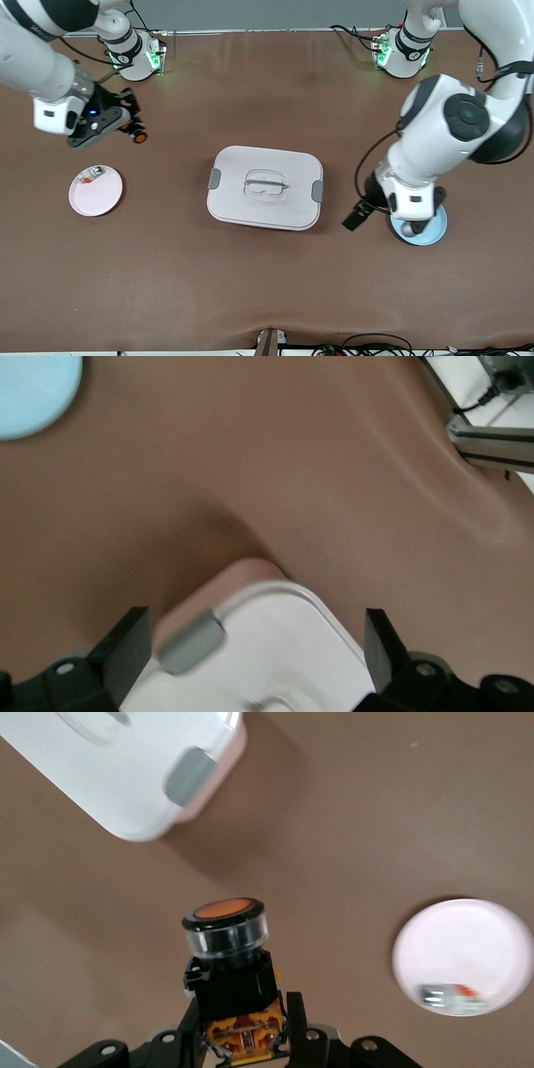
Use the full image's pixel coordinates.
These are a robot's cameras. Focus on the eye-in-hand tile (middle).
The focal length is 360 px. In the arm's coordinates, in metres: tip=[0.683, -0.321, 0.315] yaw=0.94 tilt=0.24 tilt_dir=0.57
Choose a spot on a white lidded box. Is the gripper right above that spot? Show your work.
White lidded box: pixel (286, 638)
Going straight down, the gripper lands at: (216, 498)
Offset right in the image ≈ 0.054 m
Offset up in the image ≈ -0.116 m
Image right, in the arm's axes = (cos(yaw), sin(yaw)) = (cos(0.94), sin(0.94)) = (0.590, 0.808)
Image up, in the arm's axes = (-sin(yaw), cos(yaw)) = (-0.808, 0.590)
Move = offset right × image right + offset up × image up = 0.054 × (0.590, 0.808) + (-0.116) × (-0.808, 0.590) = (0.126, -0.025) m
Goal = tip + move = (0.683, -0.321) + (0.126, -0.025) = (0.809, -0.346) m
Length of the move = √(0.126² + (-0.025)²) = 0.128 m
Lined up (within 0.02 m)? 0.128 ≥ 0.02, so no
